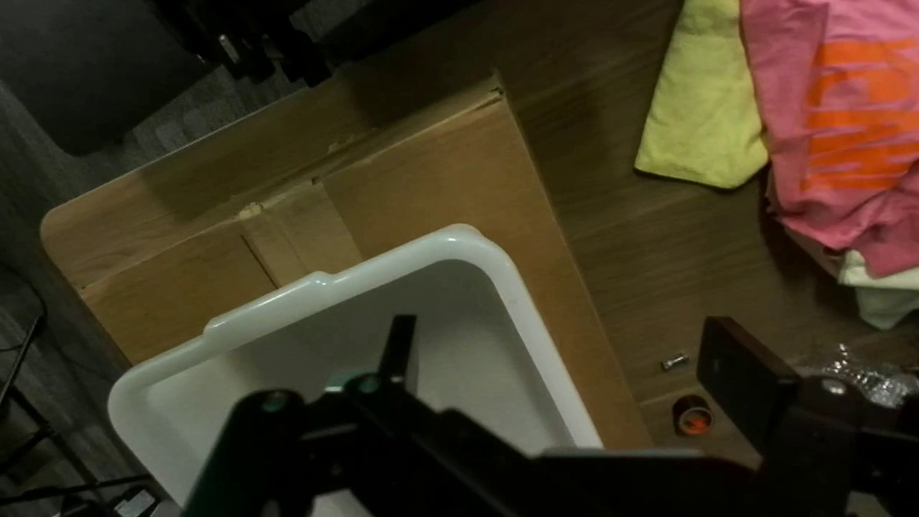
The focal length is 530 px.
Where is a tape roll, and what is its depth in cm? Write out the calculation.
Position in the image: (693, 415)
Edge pixels: (688, 395), (696, 436)
Span in pixels = sqrt((696 - 688)^2 + (436 - 395)^2) = 42 px
True span: about 6.0 cm
Depth = focal length * true span / span in pixels = 530 * 6.0 / 42 = 75.7 cm
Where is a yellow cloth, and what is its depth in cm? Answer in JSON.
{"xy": [707, 101], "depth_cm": 56.2}
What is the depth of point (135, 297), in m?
0.404
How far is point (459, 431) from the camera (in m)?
0.092
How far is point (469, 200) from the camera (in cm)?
35.6
